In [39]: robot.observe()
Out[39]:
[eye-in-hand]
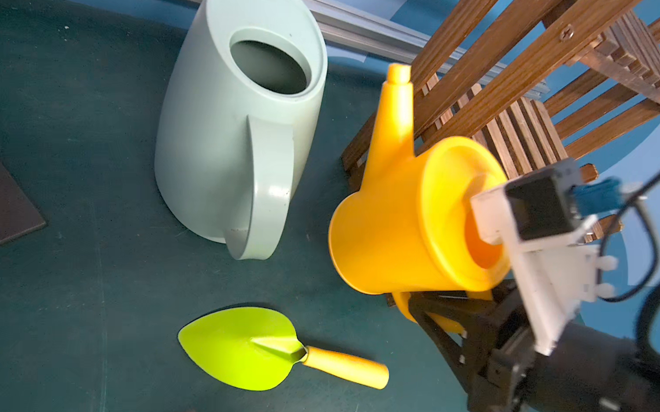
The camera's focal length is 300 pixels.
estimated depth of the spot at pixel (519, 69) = 21.4 centimetres
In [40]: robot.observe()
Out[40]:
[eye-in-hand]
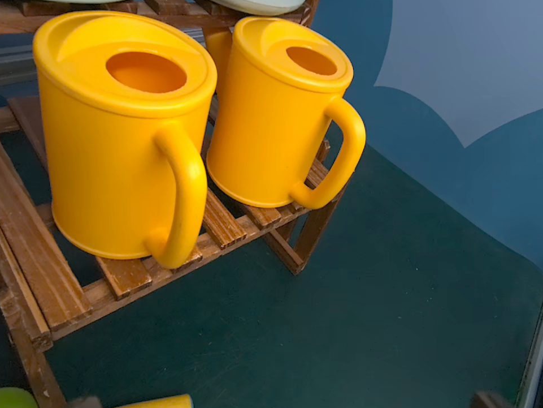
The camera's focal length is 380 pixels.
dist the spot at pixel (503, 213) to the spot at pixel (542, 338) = 21.4 centimetres
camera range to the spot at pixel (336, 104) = 25.0 centimetres
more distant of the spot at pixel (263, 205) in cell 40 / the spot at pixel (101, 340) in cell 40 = the spot at pixel (101, 340) in cell 40
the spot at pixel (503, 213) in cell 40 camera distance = 65.9 centimetres
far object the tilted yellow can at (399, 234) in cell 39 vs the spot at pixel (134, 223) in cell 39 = the spot at pixel (134, 223) in cell 39
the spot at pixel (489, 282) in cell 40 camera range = 56.4 centimetres
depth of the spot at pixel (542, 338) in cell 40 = 51.9 centimetres
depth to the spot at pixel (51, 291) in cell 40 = 22.2 centimetres
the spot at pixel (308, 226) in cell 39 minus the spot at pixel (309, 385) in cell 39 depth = 6.8 centimetres
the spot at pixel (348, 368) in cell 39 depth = 27.6 centimetres
